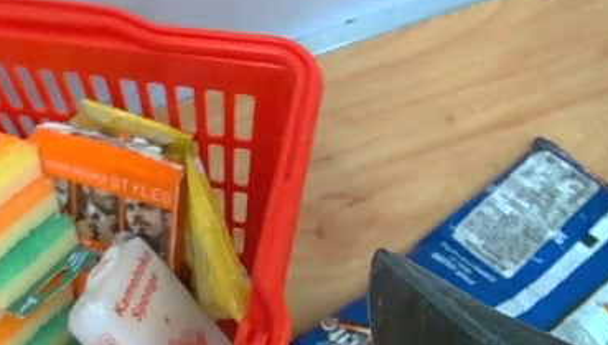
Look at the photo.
Find the distance between the spot at pixel (381,167) and the camera.
A) 58.4 centimetres
B) 84.5 centimetres
C) 40.3 centimetres
D) 27.8 centimetres
A

Do you think the spot at pixel (17,118) or the spot at pixel (518,251) is closer to the camera?
A) the spot at pixel (518,251)
B) the spot at pixel (17,118)
B

How much greater is the camera distance to the spot at pixel (355,202) than to the spot at pixel (51,22)?
A) 10.1 centimetres
B) 47.8 centimetres
C) 22.0 centimetres
C

i need the depth for the spot at pixel (238,185)
A) 91.9 centimetres
B) 19.4 centimetres
C) 42.2 centimetres
C

Say the depth of the spot at pixel (111,81).
A) 37.4 centimetres
B) 78.4 centimetres
C) 54.1 centimetres
D) 113.5 centimetres
A

